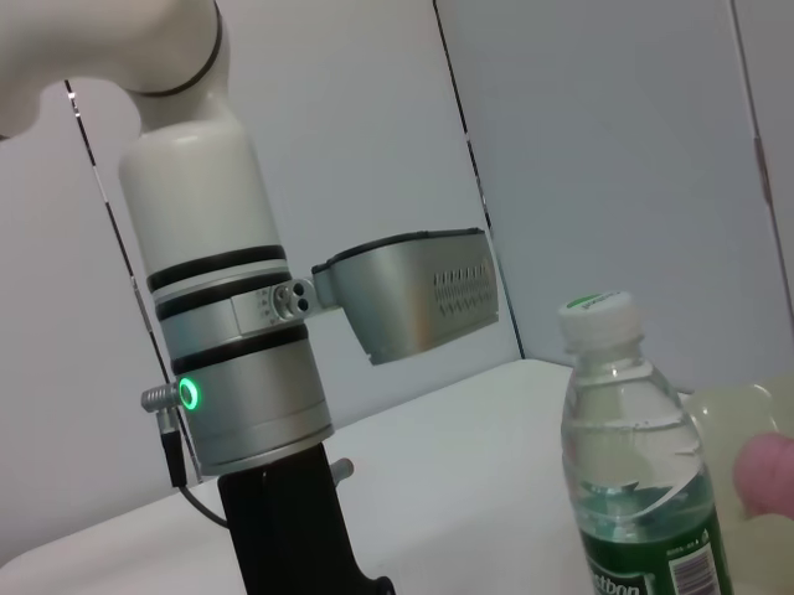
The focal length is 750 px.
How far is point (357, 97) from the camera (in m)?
0.839
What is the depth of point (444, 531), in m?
0.543
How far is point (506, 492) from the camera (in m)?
0.577
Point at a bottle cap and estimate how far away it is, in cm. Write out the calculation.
Location: (599, 321)
Edges: (563, 330), (637, 312)
Span in the image = √((637 − 563)² + (330 − 312)²) = 76 px
Actual span ≈ 3.1 cm
Depth = focal length × actual span / span in the image = 750 × 3.1 / 76 = 30.6 cm
